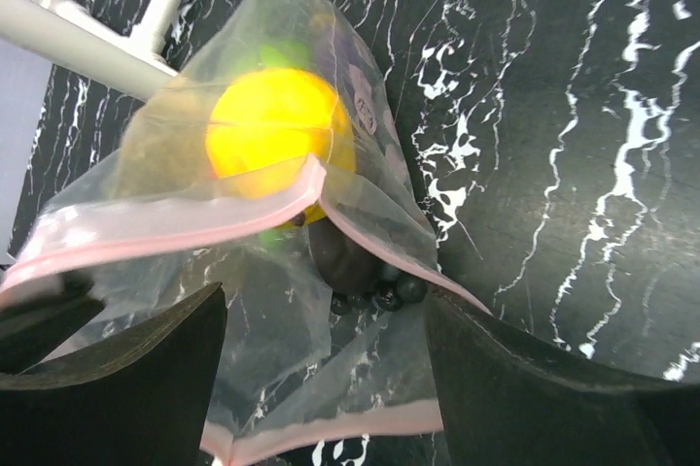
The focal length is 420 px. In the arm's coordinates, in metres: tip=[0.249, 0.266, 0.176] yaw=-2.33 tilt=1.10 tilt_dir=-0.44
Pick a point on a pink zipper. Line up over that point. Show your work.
Pink zipper: pixel (169, 228)
Going straight down, the gripper lands at: (450, 292)
Offset right in the image ≈ -0.004 m
Offset up in the image ≈ 0.014 m
Image right, in the arm's axes = (cos(yaw), sin(yaw)) = (cos(-2.33), sin(-2.33)) = (-0.688, -0.725)
Image up, in the arm's axes = (-sin(yaw), cos(yaw)) = (0.725, -0.688)
Move = offset right × image right + offset up × image up = -0.004 × (-0.688, -0.725) + 0.014 × (0.725, -0.688) = (0.013, -0.007) m
Target = tip + move = (0.249, 0.266) + (0.013, -0.007) = (0.262, 0.259) m
Length of the move = √(0.013² + (-0.007)²) = 0.015 m
Lined up before the move (within 0.02 m)? 0.015 < 0.02, so yes
